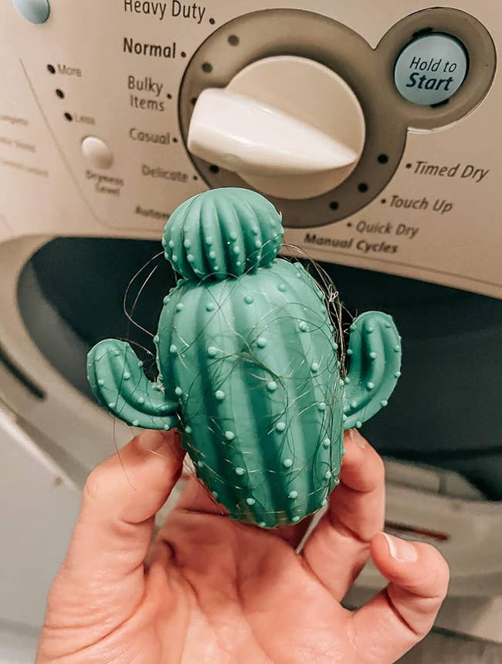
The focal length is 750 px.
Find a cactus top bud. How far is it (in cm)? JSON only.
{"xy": [222, 235], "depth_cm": 21.2}
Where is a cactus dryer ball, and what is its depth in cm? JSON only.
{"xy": [250, 364], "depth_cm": 21.1}
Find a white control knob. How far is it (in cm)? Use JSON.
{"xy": [282, 128], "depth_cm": 24.1}
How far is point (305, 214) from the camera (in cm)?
26.8
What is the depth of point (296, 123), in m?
0.243
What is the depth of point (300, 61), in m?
0.234
